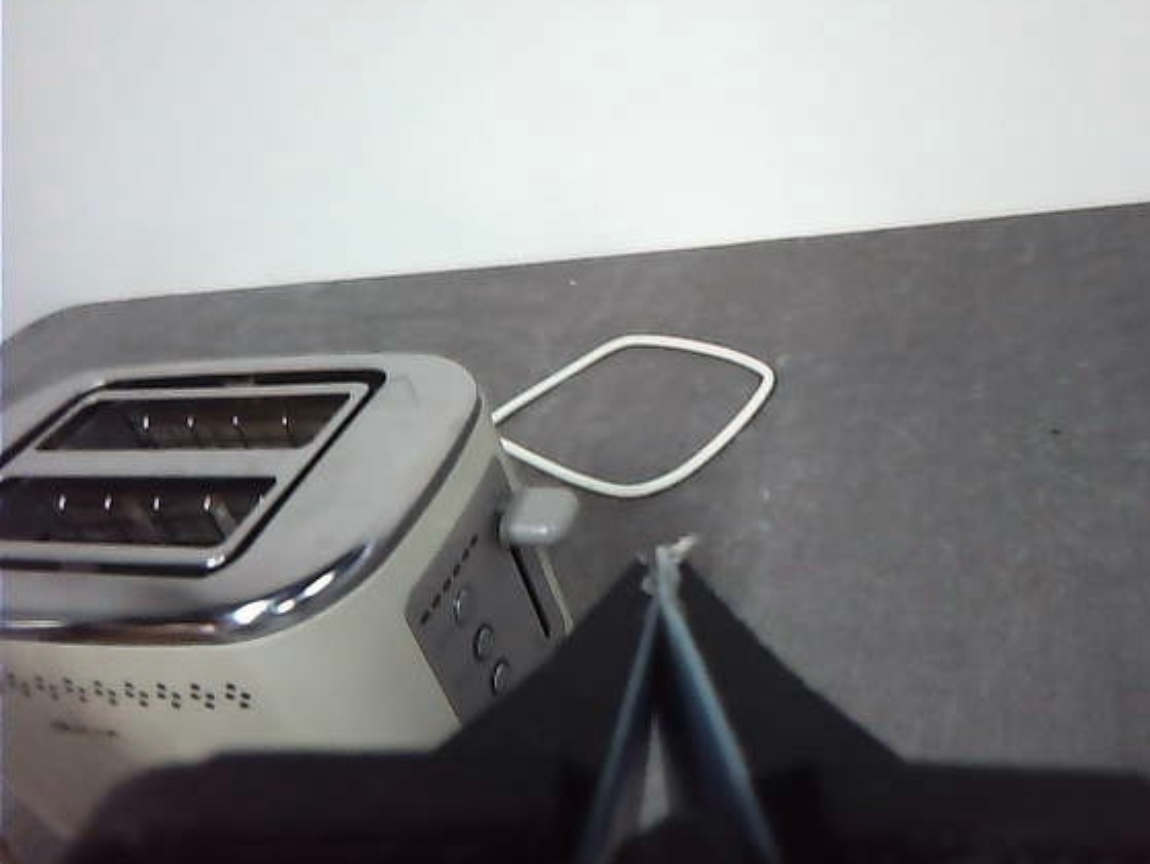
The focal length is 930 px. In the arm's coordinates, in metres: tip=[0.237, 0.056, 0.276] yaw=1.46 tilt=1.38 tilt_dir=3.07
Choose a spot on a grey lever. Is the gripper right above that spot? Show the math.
Grey lever: pixel (538, 512)
Going straight down, the gripper lands: below the image
Gap right in the image ≈ -0.078 m
Gap up in the image ≈ 0.185 m
Image right, in the arm's axes = (cos(yaw), sin(yaw)) = (cos(1.46), sin(1.46)) = (0.111, 0.994)
Image up, in the arm's axes = (-sin(yaw), cos(yaw)) = (-0.994, 0.111)
Move = gap right × image right + gap up × image up = -0.078 × (0.111, 0.994) + 0.185 × (-0.994, 0.111) = (-0.193, -0.057) m
Goal = tip + move = (0.237, 0.056) + (-0.193, -0.057) = (0.044, -0.001) m
Distance to move = √((-0.193)² + (-0.057)²) = 0.201 m
Lined up (within 0.02 m)? 0.201 ≥ 0.02, so no
